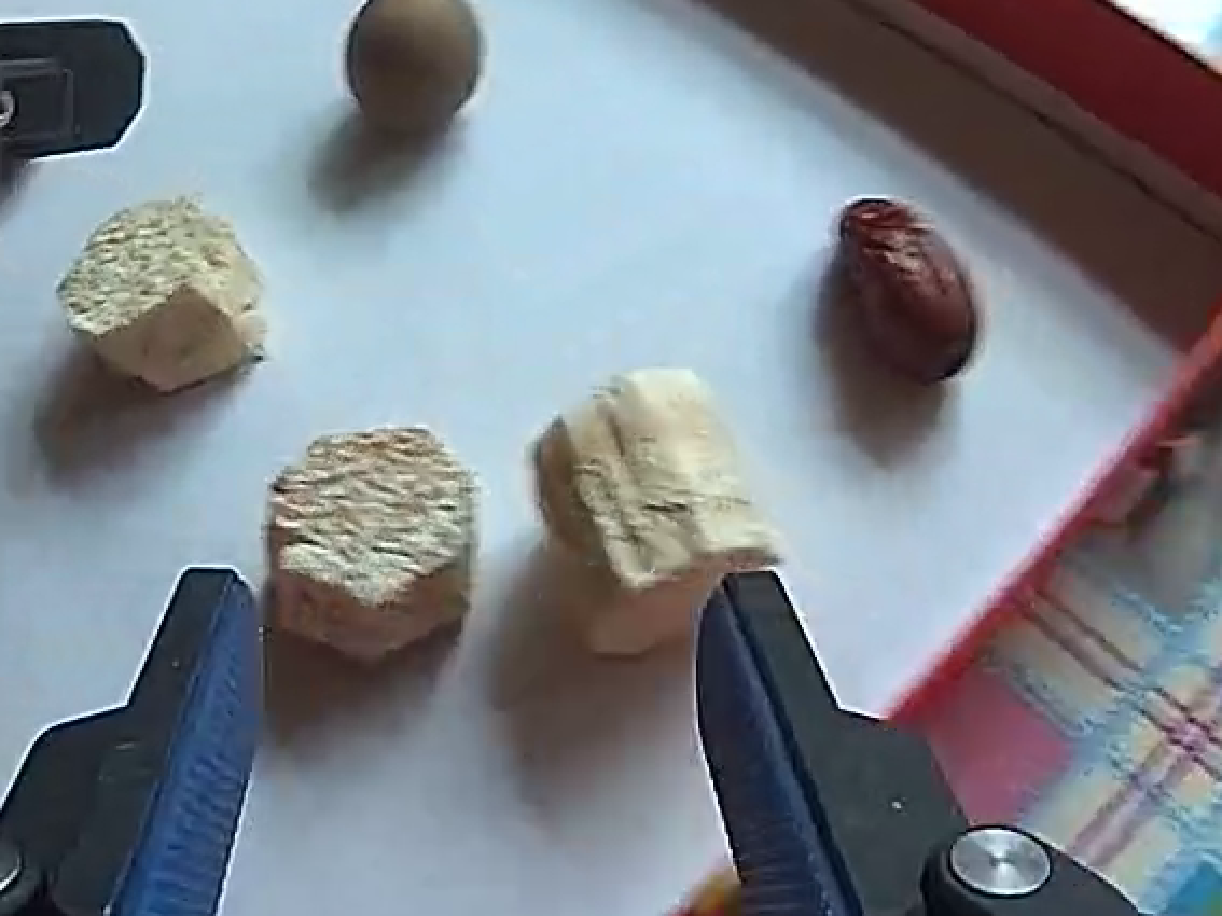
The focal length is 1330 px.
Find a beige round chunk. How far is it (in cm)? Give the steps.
Pixel: (369, 520)
Endpoints: (371, 429), (371, 658)
Span in the image = 658 - 429 = 229 px
Physical span: about 2.9 cm
Depth = focal length * physical span / span in the image = 1330 * 2.9 / 229 = 16.8 cm
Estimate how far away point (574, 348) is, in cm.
19.7
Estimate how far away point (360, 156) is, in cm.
22.8
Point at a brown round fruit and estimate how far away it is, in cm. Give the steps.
Pixel: (419, 44)
Endpoints: (345, 56), (481, 56)
Span in the image = 481 - 345 = 136 px
Physical span: about 2.2 cm
Depth = focal length * physical span / span in the image = 1330 * 2.2 / 136 = 21.5 cm
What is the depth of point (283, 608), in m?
0.169
